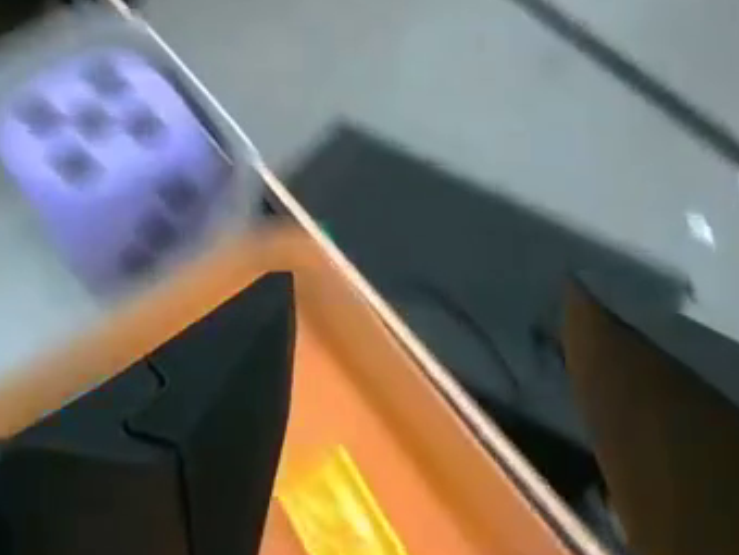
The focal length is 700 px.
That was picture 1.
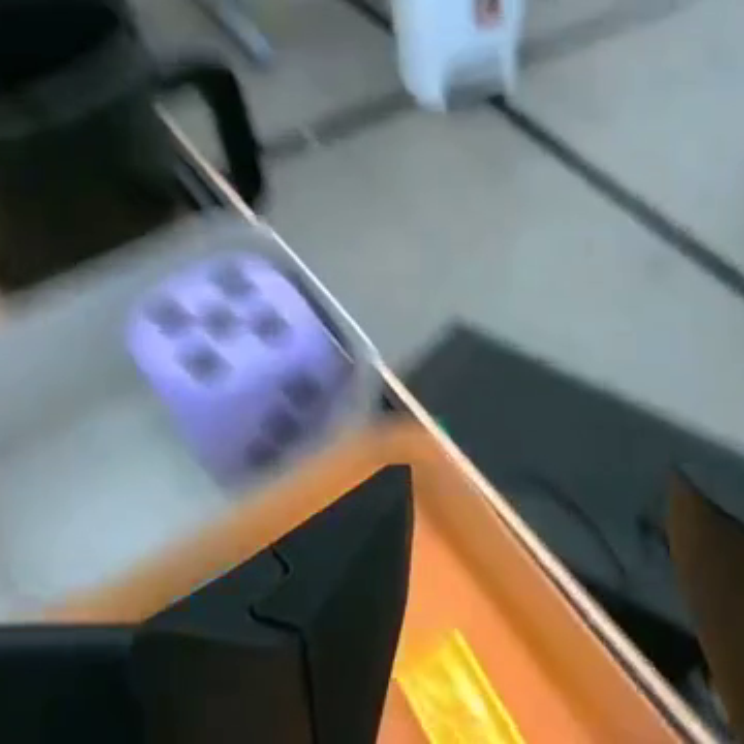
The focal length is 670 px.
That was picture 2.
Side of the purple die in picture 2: left.
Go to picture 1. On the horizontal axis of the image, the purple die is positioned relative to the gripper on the left.
